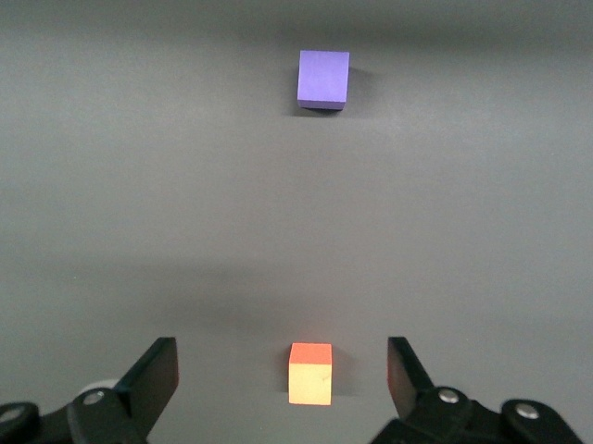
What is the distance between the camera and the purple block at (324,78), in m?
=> ~0.448 m
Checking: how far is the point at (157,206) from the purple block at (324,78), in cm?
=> ~30.8 cm
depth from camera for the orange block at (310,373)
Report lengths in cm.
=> ~50.0 cm
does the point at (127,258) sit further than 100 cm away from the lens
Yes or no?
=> No
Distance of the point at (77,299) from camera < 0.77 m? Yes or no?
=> Yes
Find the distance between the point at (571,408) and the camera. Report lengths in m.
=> ~0.543 m
